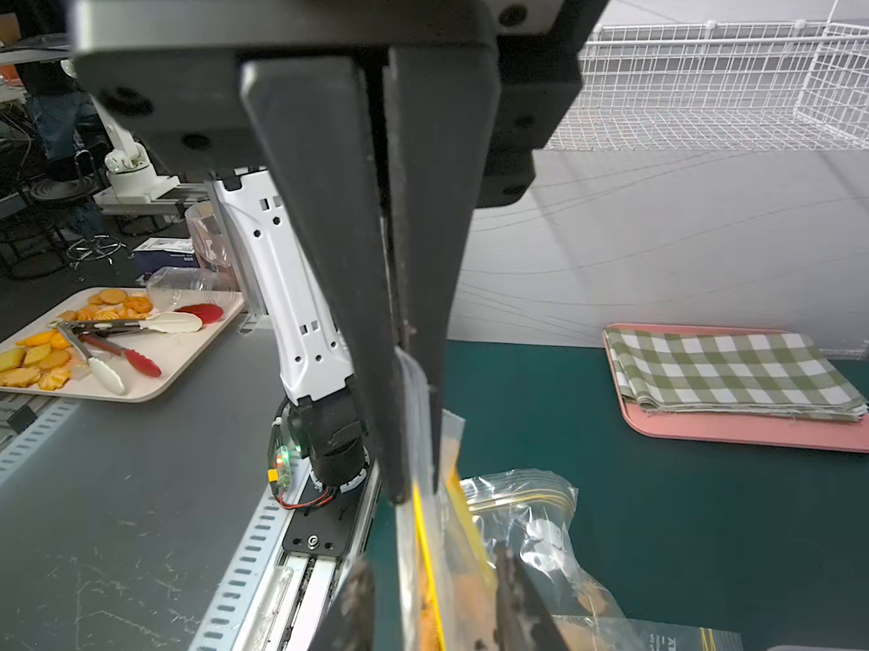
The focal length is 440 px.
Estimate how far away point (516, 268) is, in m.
0.693
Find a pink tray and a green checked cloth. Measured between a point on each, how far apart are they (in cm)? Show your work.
Pink tray: pixel (722, 428), depth ≈ 57.0 cm
Green checked cloth: pixel (726, 373), depth ≈ 64.5 cm
Gap across the image ≈ 8.3 cm
Depth gap = 64.5 - 57.0 = 7.5 cm
Total distance = √(gap across the image² + depth gap²) = √(8.3² + 7.5²) = 11.2 cm
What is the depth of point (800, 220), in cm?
60.6
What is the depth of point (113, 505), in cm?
51.1
